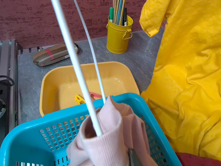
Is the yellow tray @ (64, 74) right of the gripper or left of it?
Left
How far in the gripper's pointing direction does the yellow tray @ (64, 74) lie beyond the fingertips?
28.3 cm
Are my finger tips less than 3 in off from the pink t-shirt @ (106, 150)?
Yes
